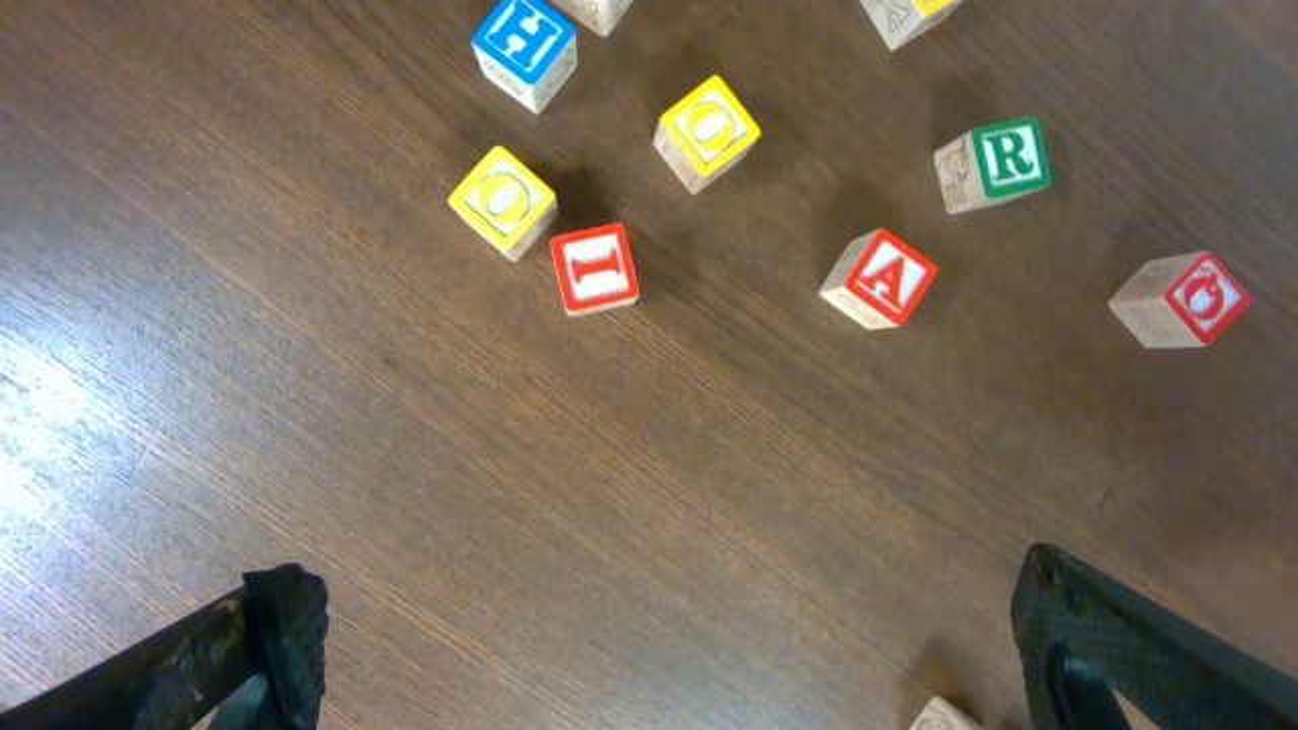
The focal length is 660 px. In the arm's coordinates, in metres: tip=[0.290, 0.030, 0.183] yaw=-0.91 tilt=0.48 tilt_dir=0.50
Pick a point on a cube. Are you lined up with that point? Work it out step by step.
Cube: at (704, 138)
Where the gripper would land: (610, 452)
Gap right in the picture ≈ 0.035 m
Gap up in the picture ≈ 0.127 m
Picture right, in the arm's axes = (cos(yaw), sin(yaw)) = (cos(-0.91), sin(-0.91)) = (0.614, -0.790)
Picture up, in the arm's axes = (-sin(yaw), cos(yaw)) = (0.790, 0.614)
Move = gap right × picture right + gap up × picture up = 0.035 × (0.614, -0.790) + 0.127 × (0.790, 0.614) = (0.122, 0.050) m
Goal = tip + move = (0.290, 0.030) + (0.122, 0.050) = (0.412, 0.080) m
Distance to move = √(0.122² + 0.050²) = 0.132 m
Lined up (within 0.02 m)? 0.132 ≥ 0.02, so no
